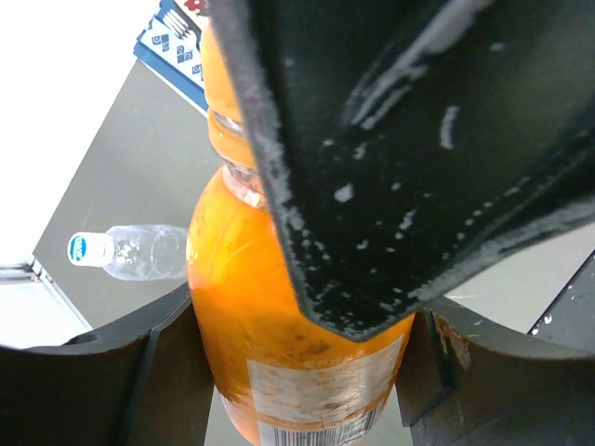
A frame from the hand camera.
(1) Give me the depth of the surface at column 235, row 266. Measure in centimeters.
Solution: The camera is 7.6 centimeters from the surface at column 235, row 266.
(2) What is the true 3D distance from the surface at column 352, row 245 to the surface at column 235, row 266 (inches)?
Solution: About 1.4 inches apart.
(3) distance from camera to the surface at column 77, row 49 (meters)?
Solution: I'd say 0.580 meters.
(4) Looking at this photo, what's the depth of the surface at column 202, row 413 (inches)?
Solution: About 4.2 inches.
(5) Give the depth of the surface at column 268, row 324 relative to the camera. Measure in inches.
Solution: It's 3.0 inches away.
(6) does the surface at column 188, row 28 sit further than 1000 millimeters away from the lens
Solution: nope
